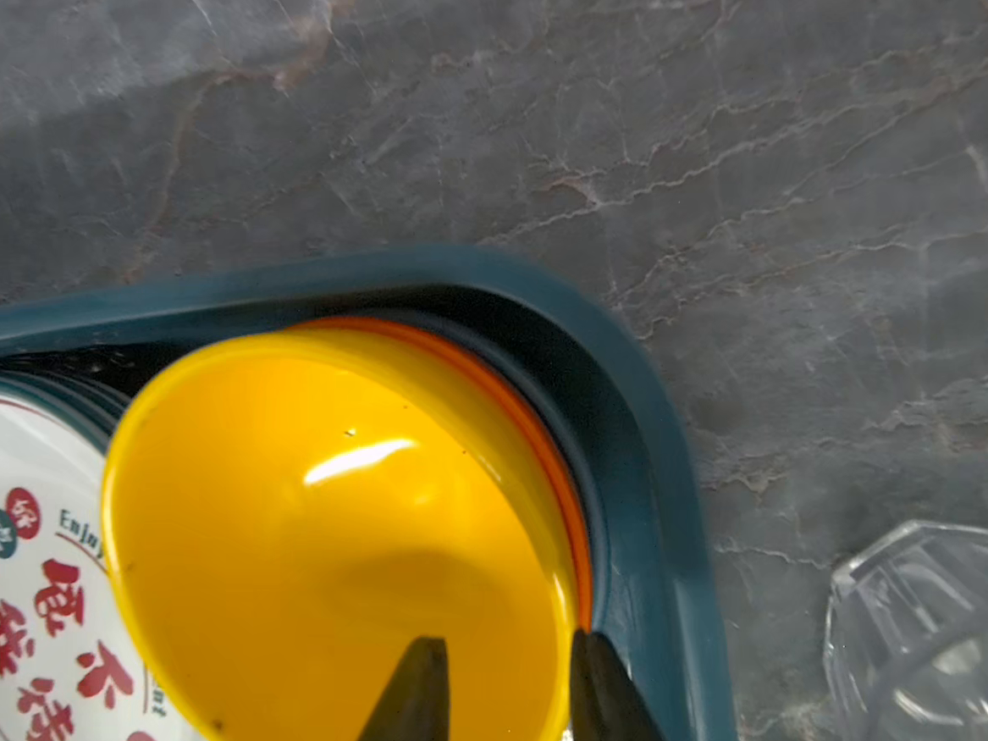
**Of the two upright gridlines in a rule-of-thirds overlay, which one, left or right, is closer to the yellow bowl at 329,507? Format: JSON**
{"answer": "left"}

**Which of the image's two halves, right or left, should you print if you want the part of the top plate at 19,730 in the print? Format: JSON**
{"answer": "left"}

